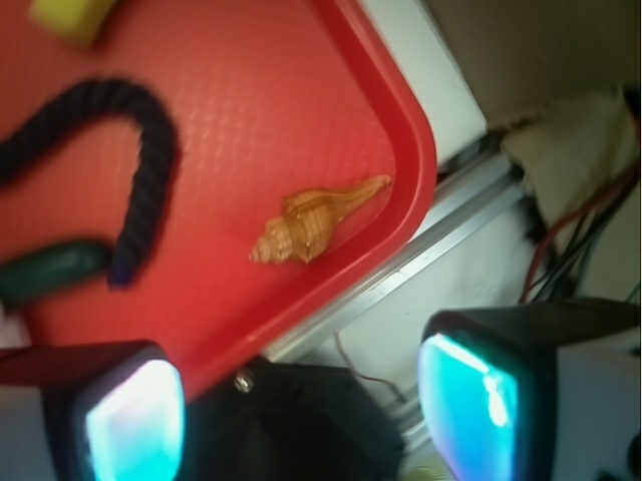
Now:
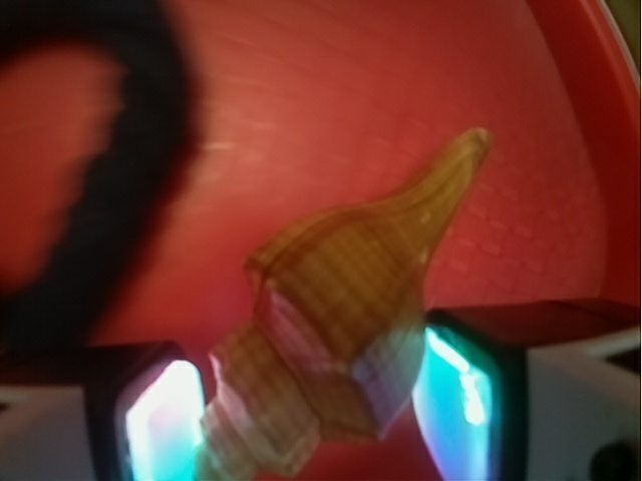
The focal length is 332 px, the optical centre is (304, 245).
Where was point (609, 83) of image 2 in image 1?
[365, 65]
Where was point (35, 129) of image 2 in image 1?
[83, 153]
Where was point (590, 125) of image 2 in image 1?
[366, 90]
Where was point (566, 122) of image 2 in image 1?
[353, 91]
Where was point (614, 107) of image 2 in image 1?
[372, 78]
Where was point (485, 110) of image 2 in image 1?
[298, 98]
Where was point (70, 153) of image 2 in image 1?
[101, 161]
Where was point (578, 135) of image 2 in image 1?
[362, 97]
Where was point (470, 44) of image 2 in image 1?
[284, 63]
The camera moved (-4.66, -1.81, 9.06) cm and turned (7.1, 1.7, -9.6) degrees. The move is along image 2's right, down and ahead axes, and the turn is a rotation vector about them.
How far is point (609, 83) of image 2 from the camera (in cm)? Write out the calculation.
Same point in image 1: (365, 65)
Lens distortion: too large to triangulate
Depth by eye: about 8.1 cm
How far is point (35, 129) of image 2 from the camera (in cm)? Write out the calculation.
Same point in image 1: (83, 153)
Lens distortion: too large to triangulate
Depth by eye: about 6.8 cm
